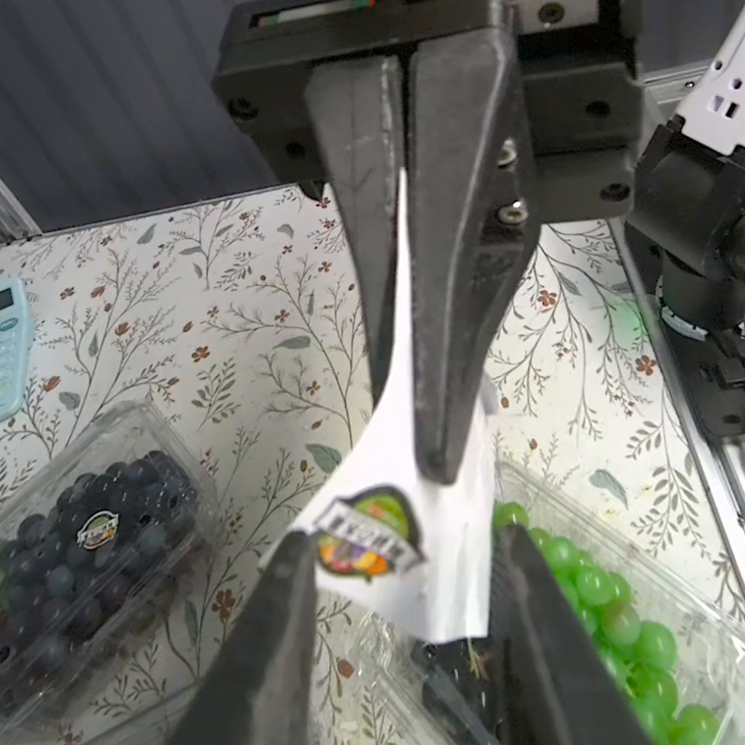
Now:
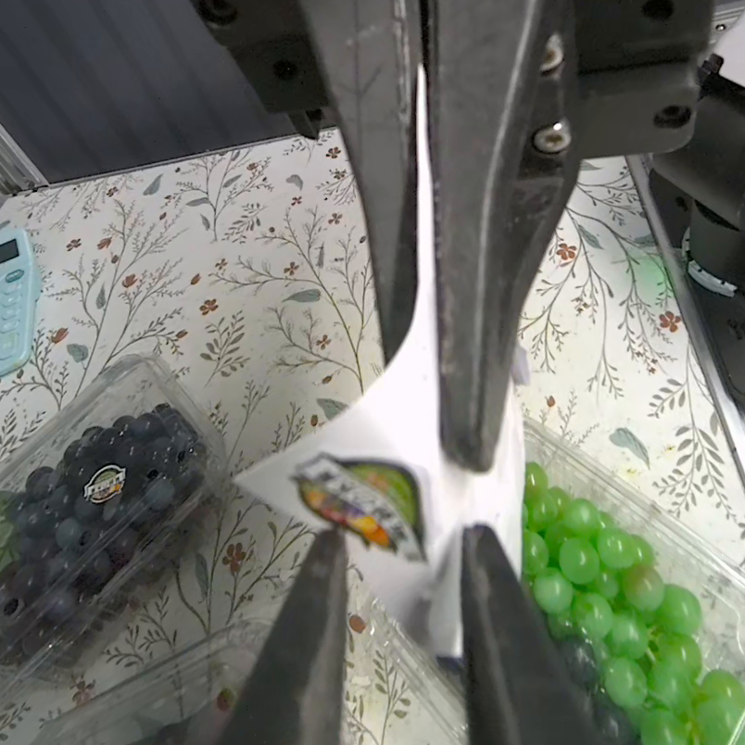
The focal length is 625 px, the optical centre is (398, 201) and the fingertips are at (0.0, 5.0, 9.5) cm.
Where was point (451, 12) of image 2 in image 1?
[426, 128]
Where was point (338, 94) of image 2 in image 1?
[339, 188]
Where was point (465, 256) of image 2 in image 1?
[434, 318]
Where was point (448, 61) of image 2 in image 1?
[423, 166]
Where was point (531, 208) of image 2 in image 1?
[495, 269]
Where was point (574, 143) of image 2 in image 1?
[531, 215]
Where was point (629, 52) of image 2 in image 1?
[577, 141]
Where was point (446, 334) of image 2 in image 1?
[419, 378]
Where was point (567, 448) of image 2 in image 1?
[549, 490]
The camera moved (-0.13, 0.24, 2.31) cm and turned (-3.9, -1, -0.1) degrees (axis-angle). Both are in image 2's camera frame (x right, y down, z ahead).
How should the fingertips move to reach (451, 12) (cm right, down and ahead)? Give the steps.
Match in image 1: (426, 128)
Lens distortion: small, but non-square pixels can throw off triangulation
Depth ≈ 9.6 cm
Right of the camera ≈ 0.8 cm
Down from the camera ≈ -2.7 cm
From the fingertips = (right, down, depth) - fingertips = (0.8, -2.7, 9.6) - (0.0, 5.0, 9.5) = (0.8, -7.7, 0.1) cm
Is that point where the fingertips would close? no
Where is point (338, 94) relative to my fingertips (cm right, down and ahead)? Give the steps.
Match in image 1: (339, 188)
Lens distortion: small, but non-square pixels can throw off triangulation
Depth ≈ 9.9 cm
Right of the camera = (x - centre x) × depth / focal length = (338 - 398) × 9.9 / 625 = -1.0 cm
Down from the camera = (y - centre y) × depth / focal length = (94 - 201) × 9.9 / 625 = -1.7 cm
From the fingertips = (right, down, depth) - fingertips = (-1.0, -1.7, 9.9) - (0.0, 5.0, 9.5) = (-1.0, -6.7, 0.4) cm
Is that point where the fingertips would close? no
